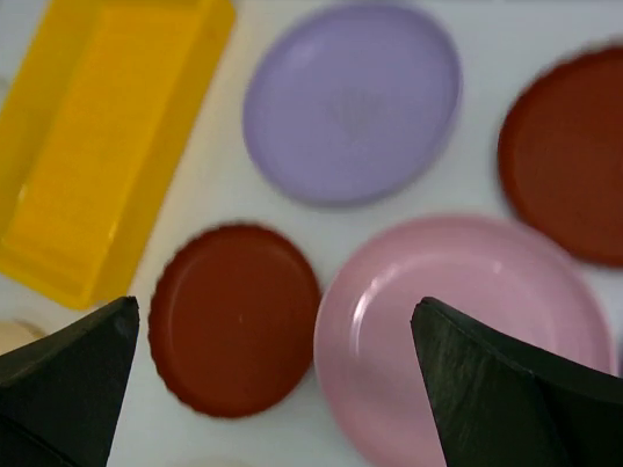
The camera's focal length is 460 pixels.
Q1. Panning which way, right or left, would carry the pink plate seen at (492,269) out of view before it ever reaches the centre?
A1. left

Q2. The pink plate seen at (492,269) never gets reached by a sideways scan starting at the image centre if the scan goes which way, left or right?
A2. left

